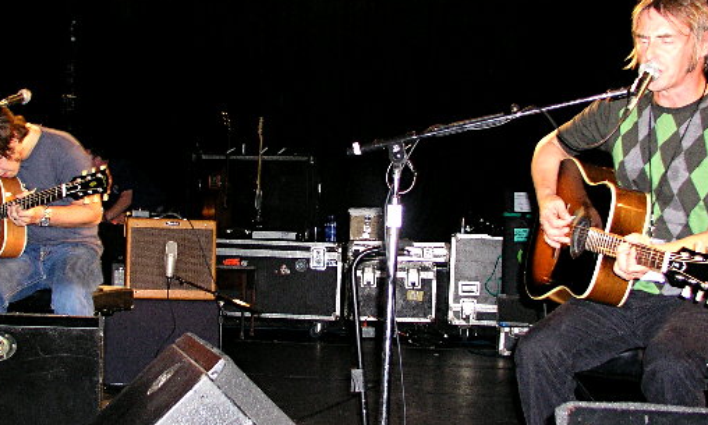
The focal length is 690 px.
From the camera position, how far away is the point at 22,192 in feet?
13.6

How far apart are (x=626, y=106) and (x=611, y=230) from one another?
57cm

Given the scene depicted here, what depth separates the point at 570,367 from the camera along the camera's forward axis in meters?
2.76

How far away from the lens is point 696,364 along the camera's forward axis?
93.9 inches

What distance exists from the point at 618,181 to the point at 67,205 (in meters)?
3.16

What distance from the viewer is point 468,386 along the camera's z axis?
18.2 feet

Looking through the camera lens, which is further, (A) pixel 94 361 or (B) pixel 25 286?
(B) pixel 25 286

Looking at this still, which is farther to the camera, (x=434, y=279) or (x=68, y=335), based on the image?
(x=434, y=279)

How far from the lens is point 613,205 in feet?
9.28

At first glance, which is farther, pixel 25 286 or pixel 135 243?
pixel 135 243

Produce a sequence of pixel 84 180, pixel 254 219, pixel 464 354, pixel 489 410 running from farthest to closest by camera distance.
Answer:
pixel 254 219 > pixel 464 354 > pixel 489 410 > pixel 84 180

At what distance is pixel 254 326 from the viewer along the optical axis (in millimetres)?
7918

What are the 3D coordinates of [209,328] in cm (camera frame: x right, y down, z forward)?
(-116, 93, 556)

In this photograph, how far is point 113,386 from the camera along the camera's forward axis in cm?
527

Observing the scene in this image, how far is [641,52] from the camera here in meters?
2.78

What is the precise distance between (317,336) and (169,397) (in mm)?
6305

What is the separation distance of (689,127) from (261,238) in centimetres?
572

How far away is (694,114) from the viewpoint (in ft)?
9.17

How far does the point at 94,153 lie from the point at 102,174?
3.84 m

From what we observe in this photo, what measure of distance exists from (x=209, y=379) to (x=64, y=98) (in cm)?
605

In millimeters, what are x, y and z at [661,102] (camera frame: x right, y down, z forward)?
(1289, -462, 2895)

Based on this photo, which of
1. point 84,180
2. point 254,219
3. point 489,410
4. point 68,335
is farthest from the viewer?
point 254,219

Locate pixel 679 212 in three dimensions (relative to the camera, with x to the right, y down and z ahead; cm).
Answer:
(131, 0, 279)
